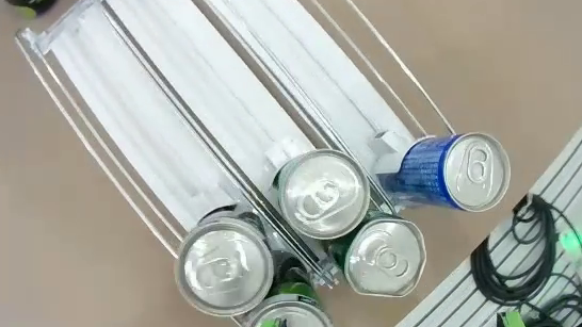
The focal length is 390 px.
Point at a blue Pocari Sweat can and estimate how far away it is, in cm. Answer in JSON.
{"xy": [458, 169], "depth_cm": 23.1}
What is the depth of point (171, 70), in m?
0.313
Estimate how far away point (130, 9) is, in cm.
30.0
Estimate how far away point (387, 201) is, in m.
0.360
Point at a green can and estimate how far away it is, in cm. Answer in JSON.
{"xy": [381, 257], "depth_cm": 22.3}
